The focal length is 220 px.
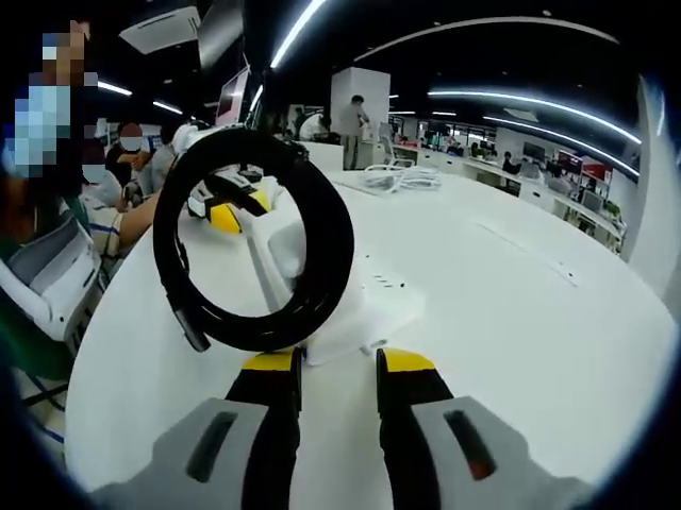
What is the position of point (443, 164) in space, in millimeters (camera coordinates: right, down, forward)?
(1288, -1109, 2427)

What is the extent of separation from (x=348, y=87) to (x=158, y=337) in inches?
199.59

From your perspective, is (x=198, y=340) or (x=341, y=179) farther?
(x=341, y=179)

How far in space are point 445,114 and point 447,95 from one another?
0.525 m

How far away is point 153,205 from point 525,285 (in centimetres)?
60.7

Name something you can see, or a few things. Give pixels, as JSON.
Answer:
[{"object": "charger", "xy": [291, 245]}, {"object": "cable", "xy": [253, 255]}, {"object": "strip", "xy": [366, 303]}]

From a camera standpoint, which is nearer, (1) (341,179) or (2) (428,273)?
(2) (428,273)

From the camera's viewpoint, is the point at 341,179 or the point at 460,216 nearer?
the point at 460,216

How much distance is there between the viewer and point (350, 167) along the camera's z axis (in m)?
4.372

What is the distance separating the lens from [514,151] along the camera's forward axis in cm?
341.0

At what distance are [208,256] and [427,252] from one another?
26.1 cm

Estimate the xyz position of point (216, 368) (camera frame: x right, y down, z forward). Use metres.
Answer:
(-0.080, 0.075, 0.116)

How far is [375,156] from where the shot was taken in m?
3.538

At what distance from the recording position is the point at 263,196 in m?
0.297

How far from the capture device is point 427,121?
4377 mm

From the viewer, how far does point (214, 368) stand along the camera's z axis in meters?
0.116

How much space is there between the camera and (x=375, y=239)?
0.282 meters

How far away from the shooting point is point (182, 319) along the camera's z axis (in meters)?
0.080
